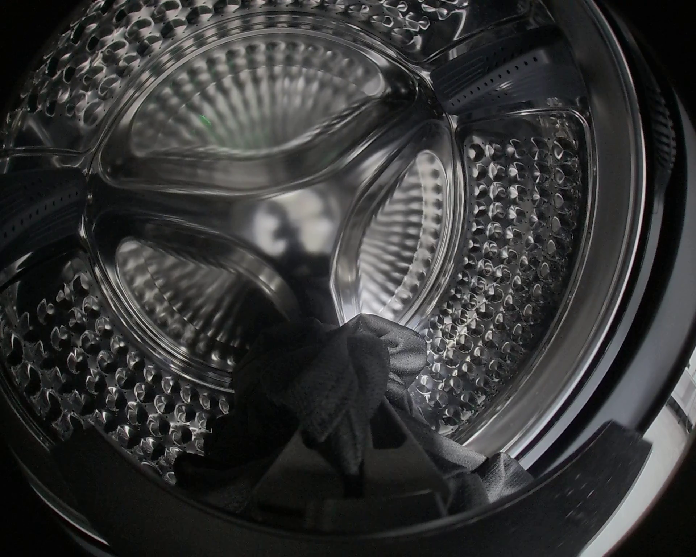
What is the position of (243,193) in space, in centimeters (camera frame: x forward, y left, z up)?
(14.4, 9.0, 7.3)

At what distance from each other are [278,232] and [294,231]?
0.015 meters

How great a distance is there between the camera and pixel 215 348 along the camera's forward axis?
0.217 m

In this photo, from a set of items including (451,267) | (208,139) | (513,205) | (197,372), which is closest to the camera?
(208,139)

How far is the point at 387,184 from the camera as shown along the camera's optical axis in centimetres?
19.0

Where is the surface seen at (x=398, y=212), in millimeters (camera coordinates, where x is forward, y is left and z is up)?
(221, -64, 81)

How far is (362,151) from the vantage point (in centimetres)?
16.4

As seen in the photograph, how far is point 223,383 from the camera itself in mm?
224

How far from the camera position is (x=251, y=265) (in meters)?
0.169

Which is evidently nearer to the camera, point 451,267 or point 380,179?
point 380,179

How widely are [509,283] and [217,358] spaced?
1.324 feet

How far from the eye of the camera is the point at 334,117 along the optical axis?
14.7 centimetres

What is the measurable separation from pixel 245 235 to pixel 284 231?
0.119ft

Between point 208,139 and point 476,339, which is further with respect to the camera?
point 476,339

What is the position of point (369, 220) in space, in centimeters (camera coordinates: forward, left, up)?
(19.4, -2.4, 6.1)

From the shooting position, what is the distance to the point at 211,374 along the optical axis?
218 millimetres

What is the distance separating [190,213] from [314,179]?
0.391 ft

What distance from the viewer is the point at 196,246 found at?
15.0 cm

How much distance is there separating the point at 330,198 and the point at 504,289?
23.4 centimetres

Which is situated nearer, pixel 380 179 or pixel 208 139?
pixel 208 139

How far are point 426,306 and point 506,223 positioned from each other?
0.175m

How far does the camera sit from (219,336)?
211 millimetres

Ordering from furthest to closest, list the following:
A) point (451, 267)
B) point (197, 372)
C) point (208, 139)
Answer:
point (451, 267) > point (197, 372) > point (208, 139)
